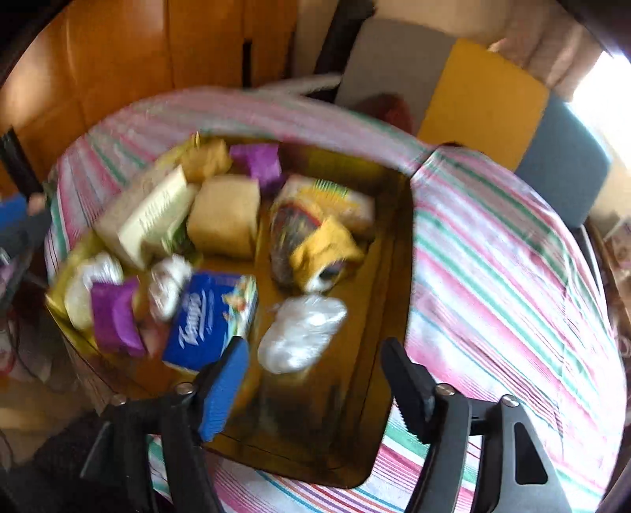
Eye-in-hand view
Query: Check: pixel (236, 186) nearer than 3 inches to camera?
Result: Nope.
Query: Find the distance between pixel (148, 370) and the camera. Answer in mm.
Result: Around 147 millimeters.
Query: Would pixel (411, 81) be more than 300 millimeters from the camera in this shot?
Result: Yep.
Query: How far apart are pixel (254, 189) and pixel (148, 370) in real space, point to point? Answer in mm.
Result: Around 180 millimeters.
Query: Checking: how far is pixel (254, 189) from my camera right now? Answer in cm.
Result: Around 20.4 centimeters.
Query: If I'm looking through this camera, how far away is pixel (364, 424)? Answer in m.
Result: Around 0.128 meters.
